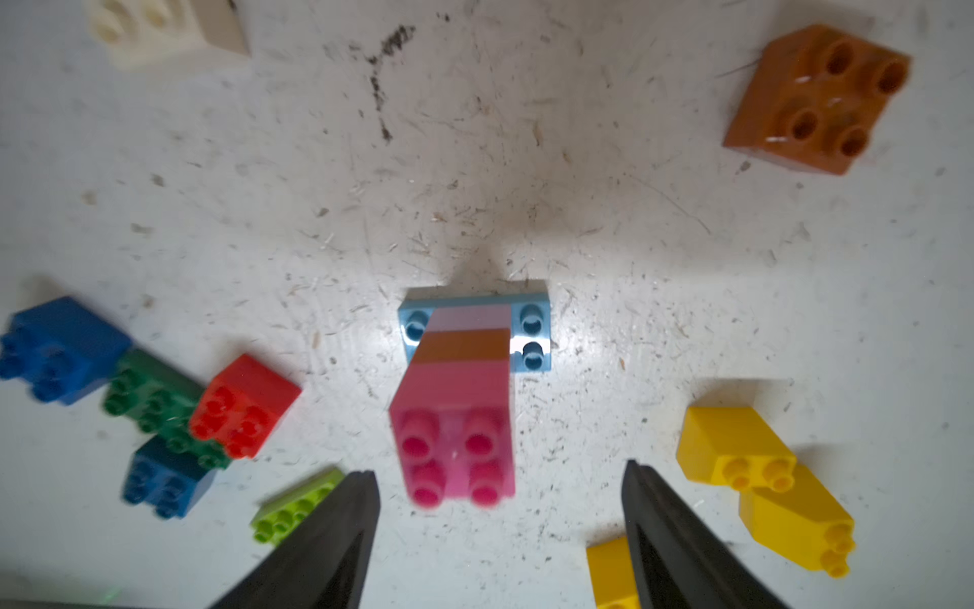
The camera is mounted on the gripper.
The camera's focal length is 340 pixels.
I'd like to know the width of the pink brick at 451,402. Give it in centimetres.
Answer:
3.0
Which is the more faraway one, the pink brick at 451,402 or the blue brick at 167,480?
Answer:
blue brick
